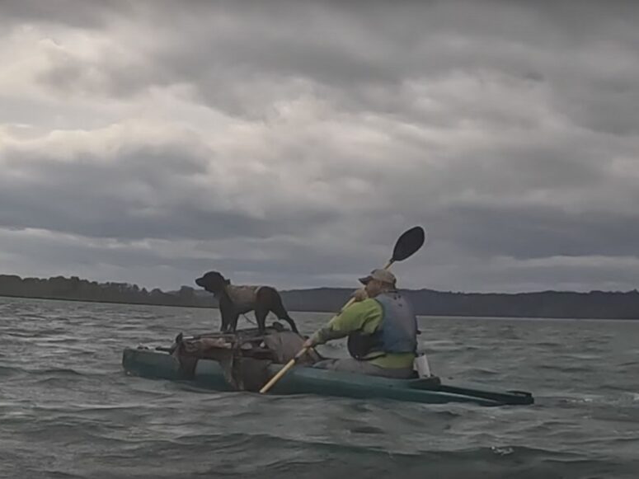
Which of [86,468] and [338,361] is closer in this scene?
[86,468]

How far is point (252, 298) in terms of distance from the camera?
627 inches

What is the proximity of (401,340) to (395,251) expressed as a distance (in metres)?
3.56

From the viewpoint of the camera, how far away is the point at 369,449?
9.88 metres

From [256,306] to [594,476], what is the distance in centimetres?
786

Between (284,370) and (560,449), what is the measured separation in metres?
4.96

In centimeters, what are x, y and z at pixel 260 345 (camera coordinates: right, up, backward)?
(-87, -156, -1520)

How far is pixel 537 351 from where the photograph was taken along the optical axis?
3239cm

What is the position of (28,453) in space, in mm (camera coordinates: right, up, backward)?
(-2700, -1990, -9569)

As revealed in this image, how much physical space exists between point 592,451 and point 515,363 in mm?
15614

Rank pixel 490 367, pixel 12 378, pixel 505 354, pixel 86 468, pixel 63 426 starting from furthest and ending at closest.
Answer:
pixel 505 354 → pixel 490 367 → pixel 12 378 → pixel 63 426 → pixel 86 468

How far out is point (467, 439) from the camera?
10.6m

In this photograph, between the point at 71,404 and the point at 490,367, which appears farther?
the point at 490,367

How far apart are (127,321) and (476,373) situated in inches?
1297

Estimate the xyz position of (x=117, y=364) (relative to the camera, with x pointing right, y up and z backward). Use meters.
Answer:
(-3.82, -2.37, -19.49)

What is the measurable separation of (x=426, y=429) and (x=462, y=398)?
194 cm

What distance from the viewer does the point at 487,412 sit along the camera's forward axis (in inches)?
498

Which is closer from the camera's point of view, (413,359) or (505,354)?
(413,359)

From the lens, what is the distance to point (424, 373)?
542 inches

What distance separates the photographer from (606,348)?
125 ft

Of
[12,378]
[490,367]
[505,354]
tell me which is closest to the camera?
[12,378]

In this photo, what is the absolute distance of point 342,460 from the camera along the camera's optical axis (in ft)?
30.8

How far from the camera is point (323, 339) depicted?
44.6 feet
